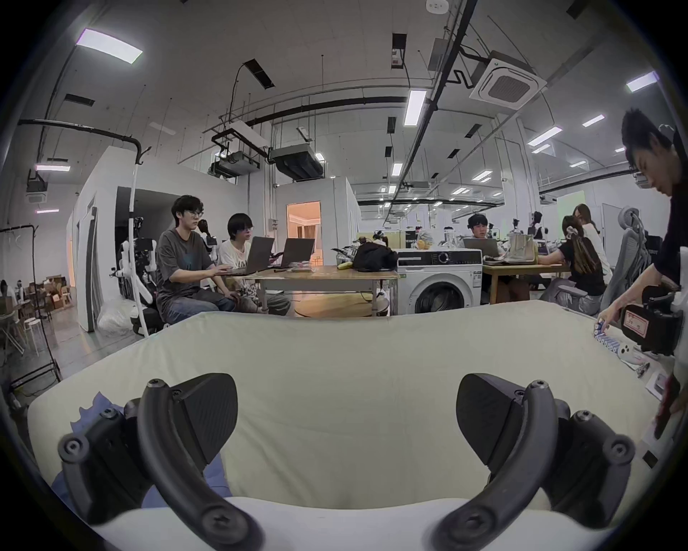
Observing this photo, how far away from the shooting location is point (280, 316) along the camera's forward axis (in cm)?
96.0

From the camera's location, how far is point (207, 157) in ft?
14.188

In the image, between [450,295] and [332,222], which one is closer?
[450,295]

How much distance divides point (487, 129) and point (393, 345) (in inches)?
320.61

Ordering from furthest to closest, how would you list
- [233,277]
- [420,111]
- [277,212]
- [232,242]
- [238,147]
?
1. [277,212]
2. [238,147]
3. [420,111]
4. [232,242]
5. [233,277]

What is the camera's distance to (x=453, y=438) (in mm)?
233

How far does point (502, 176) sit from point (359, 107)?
195.12 inches

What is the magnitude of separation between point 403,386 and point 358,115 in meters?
6.926

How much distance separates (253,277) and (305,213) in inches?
227.18

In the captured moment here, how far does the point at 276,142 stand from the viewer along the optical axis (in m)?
5.291

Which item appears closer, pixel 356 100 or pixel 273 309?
pixel 273 309

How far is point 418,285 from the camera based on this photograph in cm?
122.4

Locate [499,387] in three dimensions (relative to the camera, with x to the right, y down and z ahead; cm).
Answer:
(6.4, 4.6, 6.0)

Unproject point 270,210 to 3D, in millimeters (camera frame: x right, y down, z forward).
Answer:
(-2312, -2060, 5859)

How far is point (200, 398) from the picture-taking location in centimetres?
6.1

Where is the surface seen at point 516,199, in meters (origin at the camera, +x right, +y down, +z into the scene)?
(5.107, -2.284, 4.374)

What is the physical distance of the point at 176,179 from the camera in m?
3.219

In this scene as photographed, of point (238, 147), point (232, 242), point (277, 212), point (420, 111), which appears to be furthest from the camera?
point (277, 212)

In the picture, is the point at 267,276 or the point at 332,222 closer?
the point at 267,276

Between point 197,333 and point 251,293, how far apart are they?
103.8 cm

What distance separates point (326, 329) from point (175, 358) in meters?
0.566

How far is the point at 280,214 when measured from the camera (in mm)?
6122

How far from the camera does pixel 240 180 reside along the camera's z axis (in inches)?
211.42
